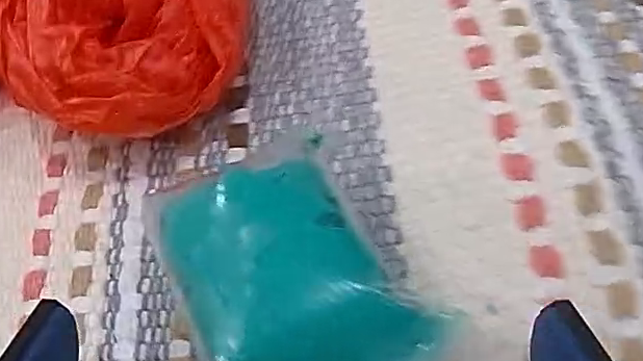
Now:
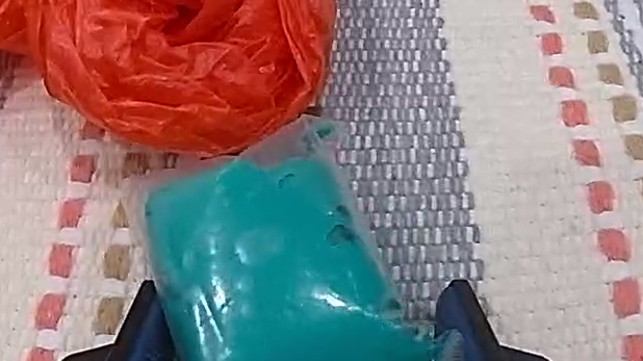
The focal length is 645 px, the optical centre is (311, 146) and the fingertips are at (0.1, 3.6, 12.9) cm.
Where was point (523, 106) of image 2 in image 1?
[432, 56]
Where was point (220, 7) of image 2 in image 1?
[141, 11]
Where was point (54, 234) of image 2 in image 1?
[35, 222]
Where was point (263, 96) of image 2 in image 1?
[185, 79]
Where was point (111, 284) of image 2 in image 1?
[81, 255]
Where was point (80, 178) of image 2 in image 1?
[54, 174]
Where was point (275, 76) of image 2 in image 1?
[195, 62]
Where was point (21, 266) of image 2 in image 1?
[10, 252]
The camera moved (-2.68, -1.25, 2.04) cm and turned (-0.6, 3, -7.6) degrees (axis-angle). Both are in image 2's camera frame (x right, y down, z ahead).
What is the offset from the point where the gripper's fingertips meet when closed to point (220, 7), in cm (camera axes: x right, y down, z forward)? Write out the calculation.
Match in image 1: (141, 11)
Lens distortion: small
Without the rotation = (141, 11) rotated by (0.6, -3, 7.6) degrees = (124, -22)
Shift in x = 124 - 220 = -96 px
Pixels from centre = 124 - 311 = -187 px
Depth = (focal length * move right - pixels from centre * move ahead) / shift = (645 * (-2.68) - (-187) * 2.04) / (-96) = (-1728.6 - (-381.48)) / (-96) = -1347.12 / (-96) = 14.0 cm
Right of the camera = (x - centre x) * depth / focal length = (220 - 311) * 14.0 / 645 = -2.0 cm
Down from the camera = (y - centre y) * depth / focal length = (7 - 146) * 14.0 / 645 = -3.0 cm
Offset = (right, down, depth) - fingertips = (-2.0, -3.0, 14.0) - (0.1, 3.6, 12.9) = (-2.1, -6.6, 1.1) cm
Would closing now pinch that exact spot? no
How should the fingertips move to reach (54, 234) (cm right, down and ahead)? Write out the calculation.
Match in image 1: (35, 222)
Lens distortion: too large to triangulate
Estimated depth: about 14.3 cm
Right of the camera: about -6.1 cm
Down from the camera: about 2.1 cm
Offset = (right, down, depth) - fingertips = (-6.1, 2.1, 14.3) - (0.1, 3.6, 12.9) = (-6.2, -1.5, 1.4) cm
Would closing now pinch that exact spot? no
